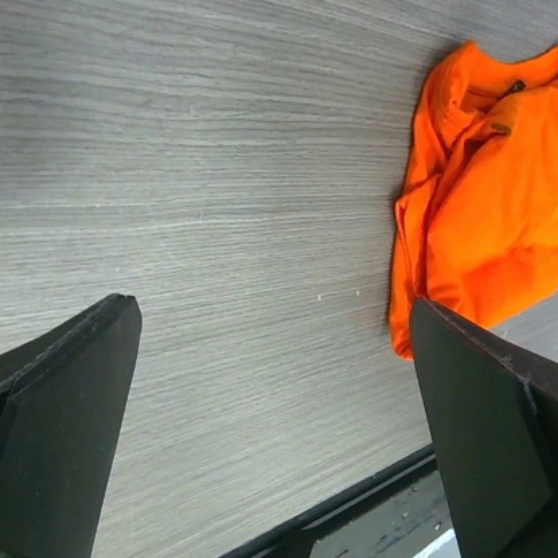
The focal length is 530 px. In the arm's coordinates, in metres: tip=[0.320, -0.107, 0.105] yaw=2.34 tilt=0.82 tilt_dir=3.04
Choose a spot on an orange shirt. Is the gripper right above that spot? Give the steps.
Orange shirt: pixel (499, 202)
Going straight down, the gripper lands at: (132, 217)
Error right in the picture: about 0.231 m
Error up in the picture: about -0.033 m, ignoring height (the point only appears above the landing spot because of the viewpoint)
Picture right, in the arm's axes = (cos(yaw), sin(yaw)) = (cos(2.34), sin(2.34)) = (-0.696, 0.718)
Picture up, in the arm's axes = (-sin(yaw), cos(yaw)) = (-0.718, -0.696)
Move = error right * picture right + error up * picture up = 0.231 * (-0.696, 0.718) + (-0.033) * (-0.718, -0.696) = (-0.137, 0.189) m
Goal = tip + move = (0.320, -0.107) + (-0.137, 0.189) = (0.183, 0.082) m
Length of the move = sqrt((-0.137)^2 + 0.189^2) = 0.233 m
Lined up (within 0.02 m)? 0.233 >= 0.02, so no
